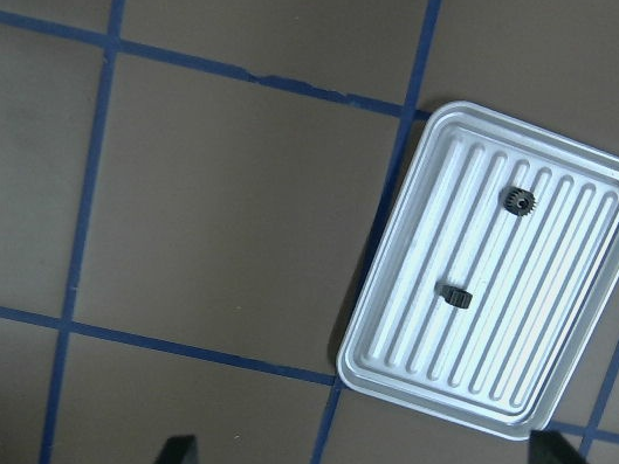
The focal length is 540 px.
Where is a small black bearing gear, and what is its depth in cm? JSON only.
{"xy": [521, 200], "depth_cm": 44.6}
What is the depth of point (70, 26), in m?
0.42
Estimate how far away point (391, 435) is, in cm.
49.5
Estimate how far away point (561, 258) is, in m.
0.46
